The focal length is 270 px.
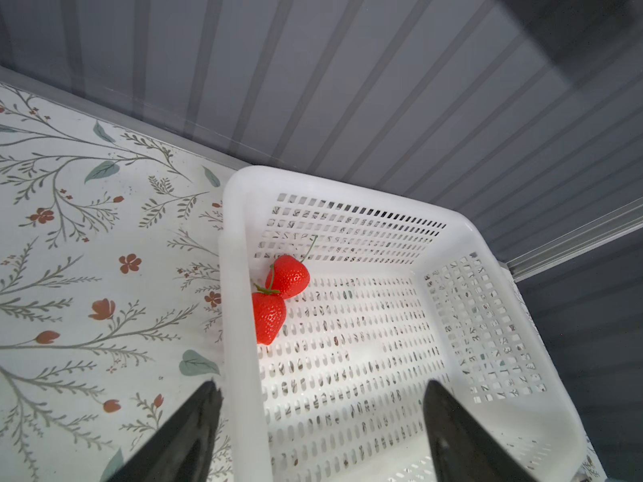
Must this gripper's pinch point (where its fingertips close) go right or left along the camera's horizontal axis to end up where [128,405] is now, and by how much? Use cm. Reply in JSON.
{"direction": "left", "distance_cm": 13.3}

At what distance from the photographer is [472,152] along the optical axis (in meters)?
0.403

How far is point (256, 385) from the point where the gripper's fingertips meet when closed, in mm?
52

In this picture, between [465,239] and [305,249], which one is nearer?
[305,249]

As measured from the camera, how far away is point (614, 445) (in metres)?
0.491

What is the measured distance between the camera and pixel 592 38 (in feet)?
0.953

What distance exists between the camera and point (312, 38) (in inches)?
10.76

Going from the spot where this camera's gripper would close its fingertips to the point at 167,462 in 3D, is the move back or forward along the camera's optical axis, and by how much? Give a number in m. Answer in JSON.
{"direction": "back", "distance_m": 0.031}

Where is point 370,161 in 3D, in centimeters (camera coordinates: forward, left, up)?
(40.3, -7.3, 11.0)

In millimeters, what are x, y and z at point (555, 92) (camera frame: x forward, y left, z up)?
(336, -289, 172)

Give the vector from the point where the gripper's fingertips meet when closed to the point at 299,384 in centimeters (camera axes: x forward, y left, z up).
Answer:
(15.7, 1.9, -7.5)

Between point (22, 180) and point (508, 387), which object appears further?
point (508, 387)

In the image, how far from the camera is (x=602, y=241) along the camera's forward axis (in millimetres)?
564

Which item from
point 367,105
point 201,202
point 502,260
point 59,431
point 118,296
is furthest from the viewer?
point 502,260

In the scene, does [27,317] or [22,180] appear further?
[22,180]

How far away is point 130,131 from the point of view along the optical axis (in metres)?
0.289

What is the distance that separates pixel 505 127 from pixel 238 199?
378 mm

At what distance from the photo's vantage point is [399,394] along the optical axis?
30.5 centimetres

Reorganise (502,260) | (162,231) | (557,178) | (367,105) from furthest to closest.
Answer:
1. (502,260)
2. (557,178)
3. (367,105)
4. (162,231)

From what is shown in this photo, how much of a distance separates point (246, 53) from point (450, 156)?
30.5 centimetres

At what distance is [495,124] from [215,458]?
463mm

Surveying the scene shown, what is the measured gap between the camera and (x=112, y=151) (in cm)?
26.7

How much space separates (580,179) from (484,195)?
0.518 ft

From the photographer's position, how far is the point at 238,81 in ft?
0.988

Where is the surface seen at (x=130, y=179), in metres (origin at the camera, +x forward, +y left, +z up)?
(0.264, 0.188, 0.057)

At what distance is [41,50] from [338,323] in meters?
0.399

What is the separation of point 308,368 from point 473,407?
218mm
